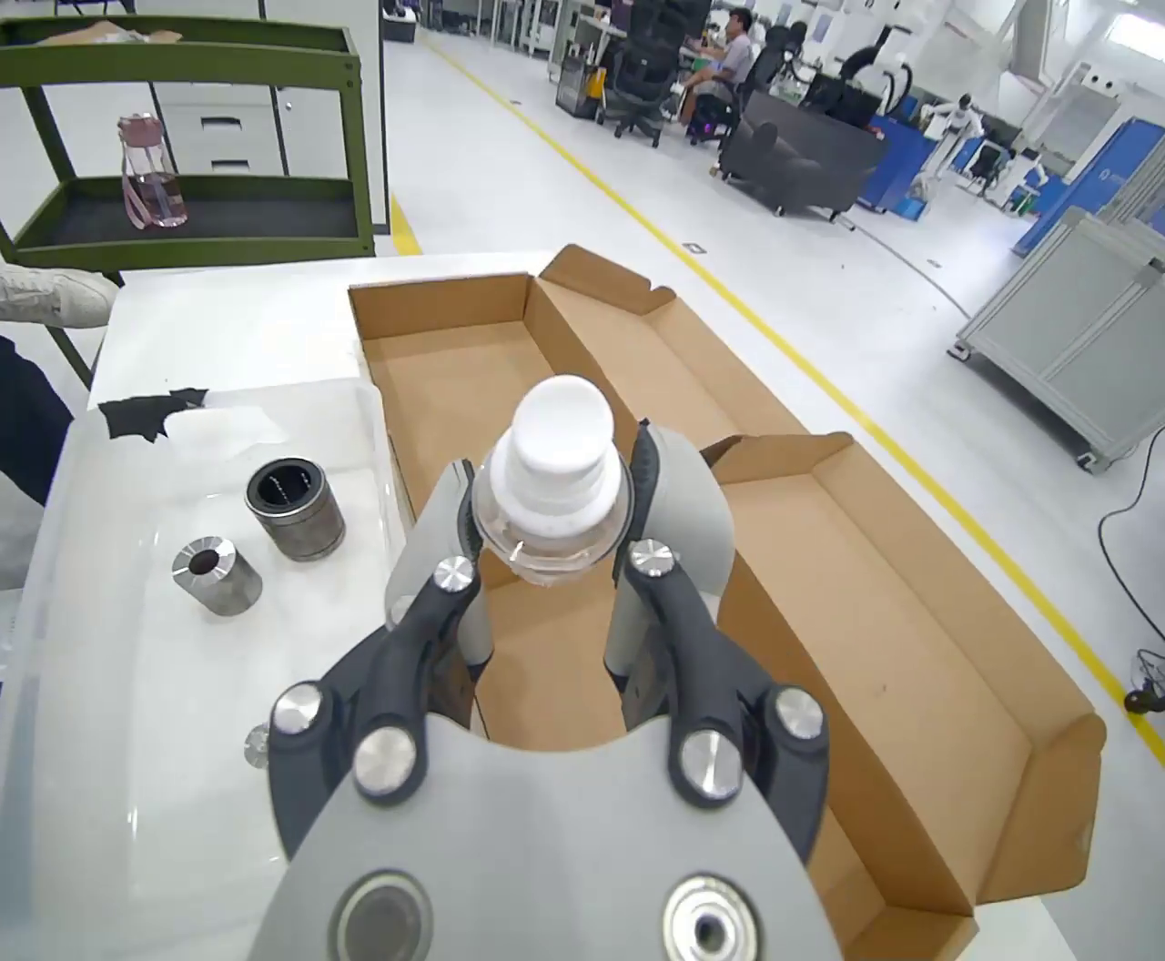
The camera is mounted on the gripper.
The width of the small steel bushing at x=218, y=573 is 4 cm.
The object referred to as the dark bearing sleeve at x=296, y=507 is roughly 8 cm long.
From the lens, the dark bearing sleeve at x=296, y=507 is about 29 cm away.
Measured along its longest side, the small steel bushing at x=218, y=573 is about 6 cm.
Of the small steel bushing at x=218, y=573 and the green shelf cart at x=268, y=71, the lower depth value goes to the small steel bushing.
